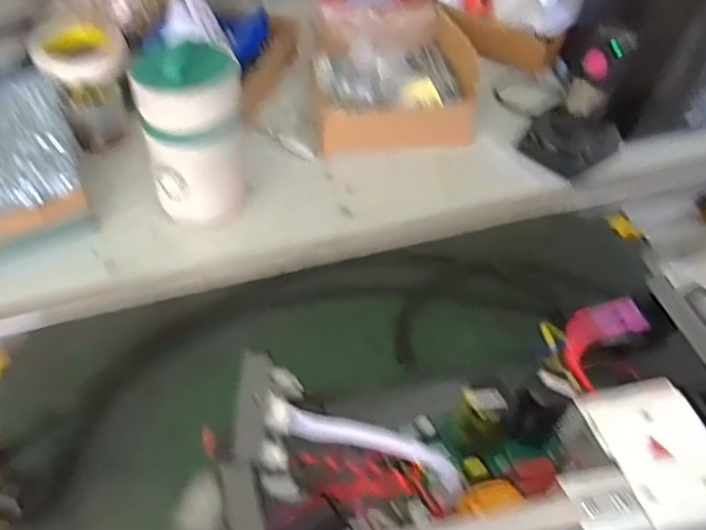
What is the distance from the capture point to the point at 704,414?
358 millimetres

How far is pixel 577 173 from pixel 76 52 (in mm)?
595

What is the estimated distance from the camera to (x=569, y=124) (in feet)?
2.416

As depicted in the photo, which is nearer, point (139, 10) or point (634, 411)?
point (634, 411)

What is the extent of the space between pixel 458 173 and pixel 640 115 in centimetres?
20.5

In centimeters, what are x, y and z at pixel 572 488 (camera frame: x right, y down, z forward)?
(10.7, 11.3, 32.6)

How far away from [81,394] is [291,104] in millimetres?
475

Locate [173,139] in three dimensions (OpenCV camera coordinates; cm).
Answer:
(-16.9, -11.5, 58.3)

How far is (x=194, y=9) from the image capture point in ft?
2.549

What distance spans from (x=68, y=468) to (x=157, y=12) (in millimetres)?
595

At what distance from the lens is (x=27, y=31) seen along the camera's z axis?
3.275 ft

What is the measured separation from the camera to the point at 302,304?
595mm

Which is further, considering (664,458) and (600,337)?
(600,337)

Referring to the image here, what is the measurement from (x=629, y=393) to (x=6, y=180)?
1.816ft

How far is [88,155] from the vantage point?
2.377ft

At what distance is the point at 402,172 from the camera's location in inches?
29.19

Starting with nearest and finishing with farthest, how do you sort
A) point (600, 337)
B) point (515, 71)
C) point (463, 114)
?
point (600, 337), point (463, 114), point (515, 71)

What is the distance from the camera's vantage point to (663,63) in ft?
2.369

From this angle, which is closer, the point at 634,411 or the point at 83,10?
the point at 634,411

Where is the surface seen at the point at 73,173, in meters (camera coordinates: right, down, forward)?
(-0.280, -0.090, 0.608)

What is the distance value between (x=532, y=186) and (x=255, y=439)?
19.82 inches

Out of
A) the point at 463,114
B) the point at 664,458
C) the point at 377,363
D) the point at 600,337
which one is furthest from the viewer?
the point at 463,114

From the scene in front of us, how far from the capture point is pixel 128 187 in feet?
2.475
